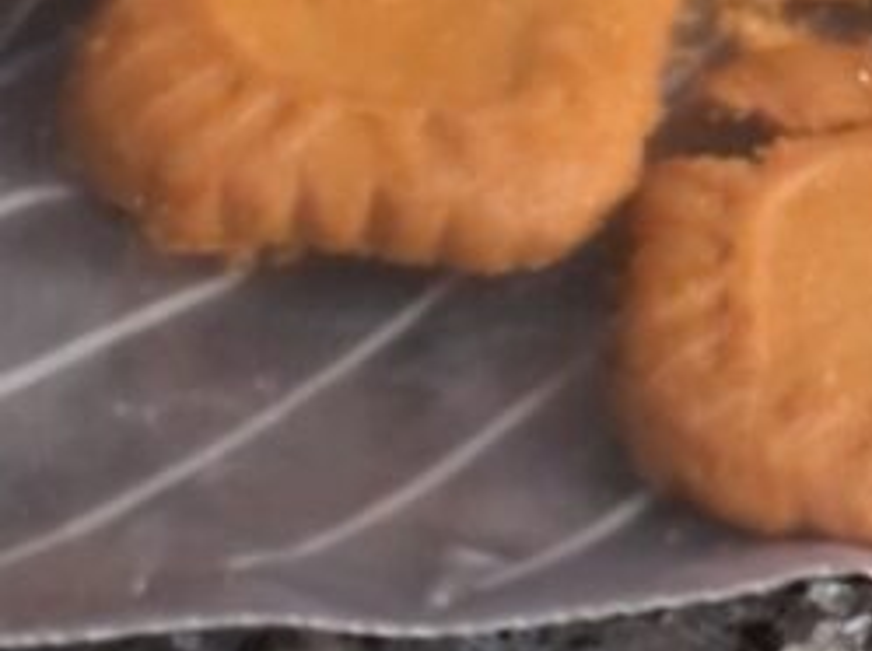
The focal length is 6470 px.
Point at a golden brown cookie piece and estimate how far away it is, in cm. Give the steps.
Position in the image: (379, 85)
Edges: (68, 106), (660, 78)
Size in pixels = √((660 - 68)² + (106 - 78)²) = 593 px
Real size ≈ 3.5 cm
Depth = focal length · real size / size in pixels = 6470 · 3.5 / 593 = 38.2 cm
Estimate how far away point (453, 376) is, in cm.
37.9
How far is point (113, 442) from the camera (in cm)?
37.5
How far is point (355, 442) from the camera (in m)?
0.376
